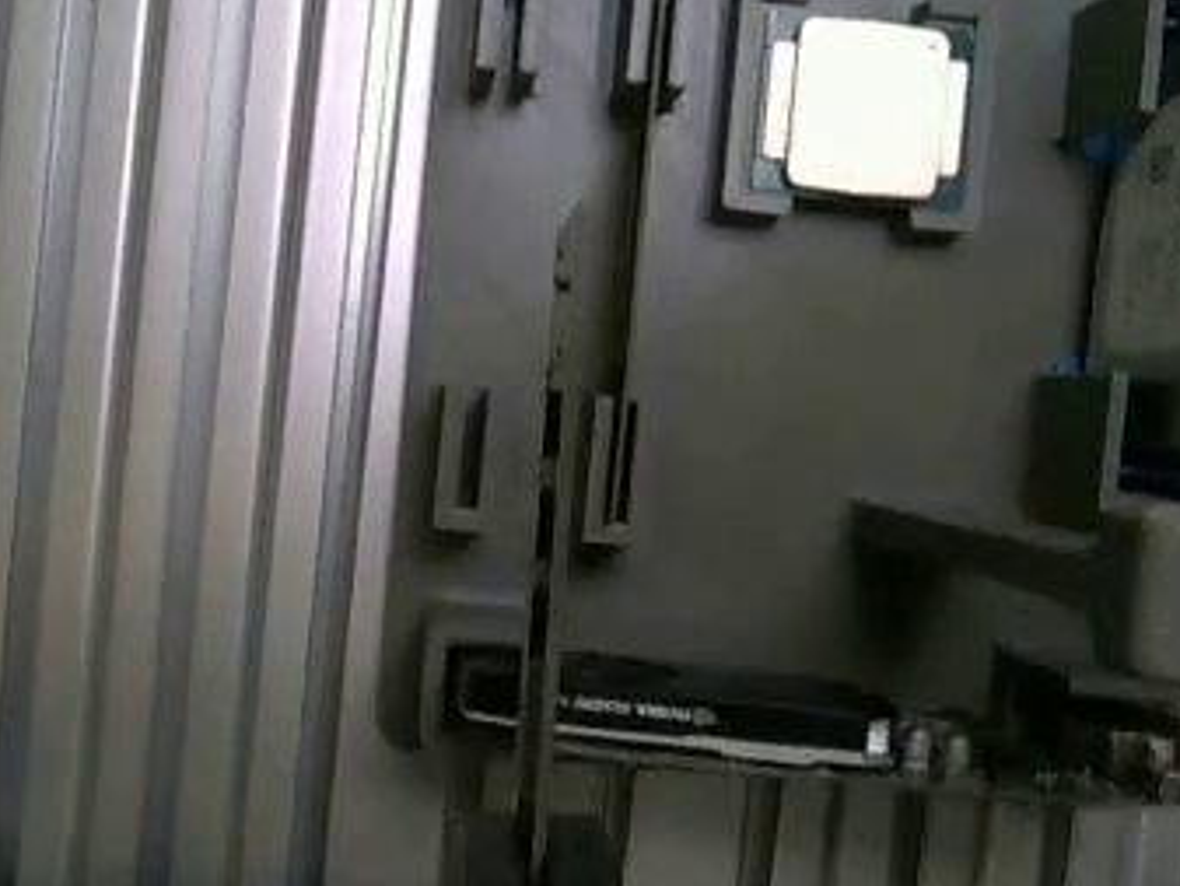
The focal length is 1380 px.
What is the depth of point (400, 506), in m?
0.353
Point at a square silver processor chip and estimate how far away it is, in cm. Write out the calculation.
Location: (859, 92)
Edges: (763, 101), (962, 116)
Size in the image = √((962 - 763)² + (116 - 101)²) = 200 px
Physical size ≈ 5.0 cm
Depth = focal length × physical size / size in the image = 1380 × 5.0 / 200 = 34.5 cm
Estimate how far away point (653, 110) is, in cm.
32.2
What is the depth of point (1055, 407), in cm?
34.1
